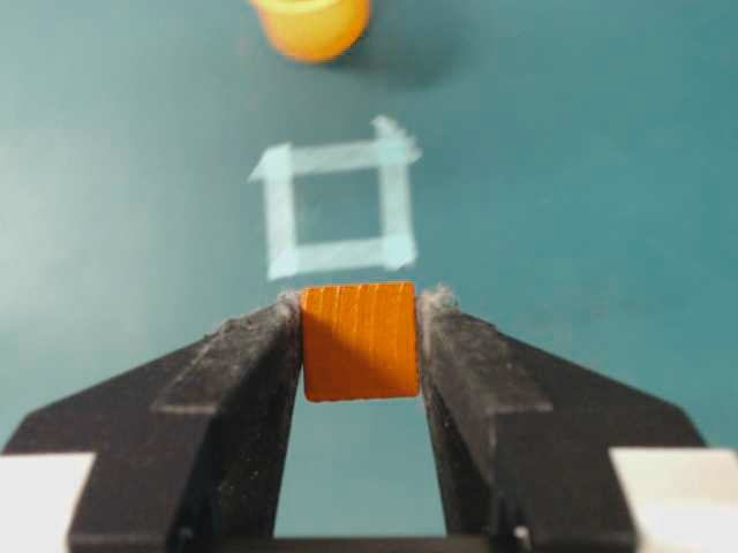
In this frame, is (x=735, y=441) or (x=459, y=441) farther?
(x=735, y=441)

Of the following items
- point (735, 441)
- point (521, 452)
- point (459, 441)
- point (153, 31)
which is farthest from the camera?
point (153, 31)

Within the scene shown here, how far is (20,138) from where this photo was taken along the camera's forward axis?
35.5 centimetres

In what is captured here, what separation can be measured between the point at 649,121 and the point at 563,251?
7.4cm

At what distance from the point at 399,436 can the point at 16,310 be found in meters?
0.184

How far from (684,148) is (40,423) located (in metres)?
0.326

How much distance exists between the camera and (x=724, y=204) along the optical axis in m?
0.338

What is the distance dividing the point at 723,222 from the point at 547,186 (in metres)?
0.080

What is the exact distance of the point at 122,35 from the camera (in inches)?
14.17

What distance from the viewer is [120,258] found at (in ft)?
1.130

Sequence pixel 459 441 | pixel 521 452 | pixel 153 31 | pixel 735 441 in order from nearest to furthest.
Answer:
pixel 521 452, pixel 459 441, pixel 735 441, pixel 153 31

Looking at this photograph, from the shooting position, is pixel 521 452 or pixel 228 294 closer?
pixel 521 452

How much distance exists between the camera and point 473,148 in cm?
34.5

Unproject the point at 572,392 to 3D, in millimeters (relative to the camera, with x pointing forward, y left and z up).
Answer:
(98, -27, -14)

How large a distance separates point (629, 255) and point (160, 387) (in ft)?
0.919

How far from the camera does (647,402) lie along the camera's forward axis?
0.309 feet

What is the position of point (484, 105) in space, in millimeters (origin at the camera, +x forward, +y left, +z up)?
(348, -56, 84)

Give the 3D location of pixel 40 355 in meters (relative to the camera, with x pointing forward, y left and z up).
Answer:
(0.339, 0.147, -0.031)

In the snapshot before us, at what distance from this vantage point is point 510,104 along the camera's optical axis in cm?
34.7

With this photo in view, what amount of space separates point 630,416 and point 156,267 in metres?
0.285

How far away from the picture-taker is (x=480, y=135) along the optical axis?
1.135ft

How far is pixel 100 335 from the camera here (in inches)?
13.37

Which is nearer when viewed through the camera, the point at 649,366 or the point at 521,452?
the point at 521,452
